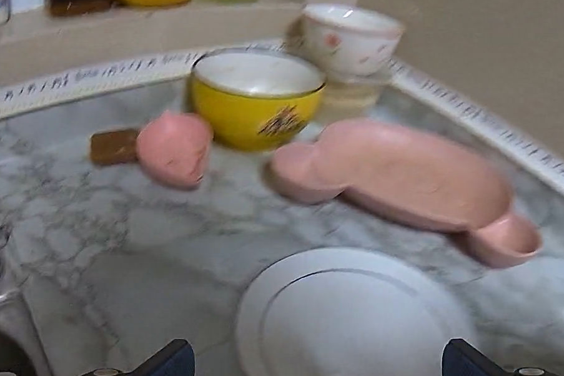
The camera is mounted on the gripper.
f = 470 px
Say the depth of the yellow bowl seen at <255, 98>. No need to be exact. Use a full sentence. In camera coordinates, the yellow bowl seen at <255, 98> has a depth of 38 cm.
Can I get the width of the yellow bowl seen at <255, 98>? No need to be exact. Use a full sentence. The true width of the yellow bowl seen at <255, 98> is 12 cm.
Which is the more faraway one, the brown soap bar or the white round plate seen at <342, 335>? Use a full sentence. Measured from the camera, the farther of the brown soap bar and the white round plate seen at <342, 335> is the brown soap bar.
Tell me the distance from the viewpoint to the white flowered bowl seen at <346, 39>. No need to be exact. Use a full sentence. The camera is separated from the white flowered bowl seen at <346, 39> by 44 cm.
